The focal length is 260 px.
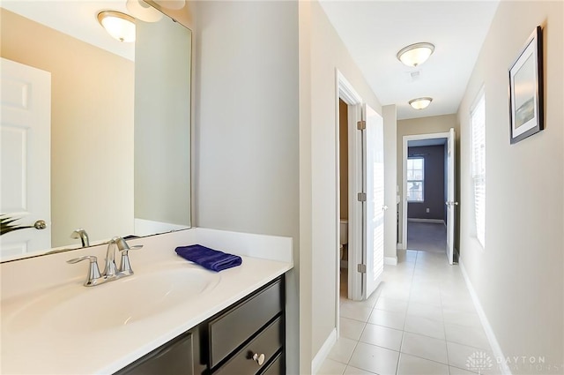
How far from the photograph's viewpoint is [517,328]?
1.47m

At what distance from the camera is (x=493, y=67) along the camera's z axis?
199 centimetres

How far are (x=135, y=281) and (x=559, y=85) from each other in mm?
1864

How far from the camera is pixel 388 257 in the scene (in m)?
4.05

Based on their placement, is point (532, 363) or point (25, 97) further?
point (532, 363)

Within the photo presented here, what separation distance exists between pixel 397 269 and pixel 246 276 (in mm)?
3332

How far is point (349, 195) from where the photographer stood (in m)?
2.80

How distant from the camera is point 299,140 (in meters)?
1.30

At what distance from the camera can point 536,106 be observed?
120 cm

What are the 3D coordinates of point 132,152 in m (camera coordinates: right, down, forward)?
(-0.76, -0.18, 1.34)

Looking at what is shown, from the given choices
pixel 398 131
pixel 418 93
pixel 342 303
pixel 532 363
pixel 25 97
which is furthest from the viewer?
pixel 398 131

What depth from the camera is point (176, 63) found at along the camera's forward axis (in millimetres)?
1549

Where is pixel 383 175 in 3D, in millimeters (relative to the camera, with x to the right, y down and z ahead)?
(1431, -174, 3717)

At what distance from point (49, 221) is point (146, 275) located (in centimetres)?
42

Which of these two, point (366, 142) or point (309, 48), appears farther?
point (366, 142)

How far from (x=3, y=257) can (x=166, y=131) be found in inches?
34.3

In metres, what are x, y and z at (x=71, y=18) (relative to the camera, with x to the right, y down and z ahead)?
(-0.91, -0.74, 1.15)

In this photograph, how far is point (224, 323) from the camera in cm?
91

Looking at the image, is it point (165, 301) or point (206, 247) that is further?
point (206, 247)

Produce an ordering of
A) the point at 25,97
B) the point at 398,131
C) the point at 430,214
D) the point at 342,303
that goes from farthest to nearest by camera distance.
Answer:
the point at 430,214 > the point at 398,131 > the point at 342,303 > the point at 25,97

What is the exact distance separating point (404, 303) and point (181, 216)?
2.38m

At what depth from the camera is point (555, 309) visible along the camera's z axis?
3.50 feet

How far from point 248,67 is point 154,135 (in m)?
0.63
